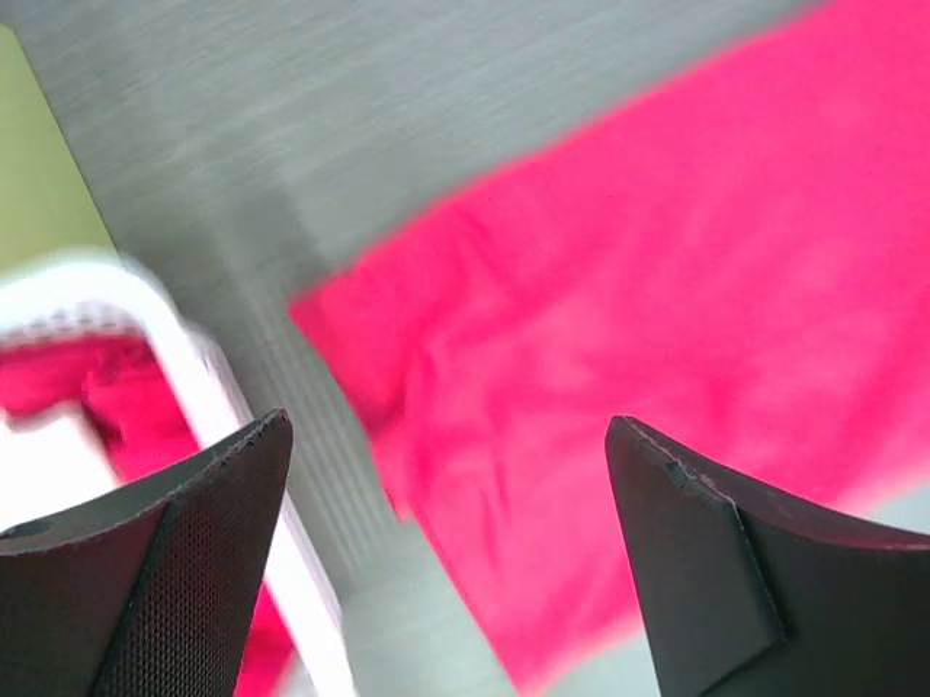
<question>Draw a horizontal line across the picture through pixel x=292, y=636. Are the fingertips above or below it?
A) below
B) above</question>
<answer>B) above</answer>
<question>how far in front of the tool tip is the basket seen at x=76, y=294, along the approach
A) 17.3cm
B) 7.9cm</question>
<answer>B) 7.9cm</answer>
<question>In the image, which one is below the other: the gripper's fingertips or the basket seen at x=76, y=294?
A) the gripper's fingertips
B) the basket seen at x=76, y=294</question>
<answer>A) the gripper's fingertips</answer>
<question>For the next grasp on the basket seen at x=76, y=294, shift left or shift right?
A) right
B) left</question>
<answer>B) left</answer>
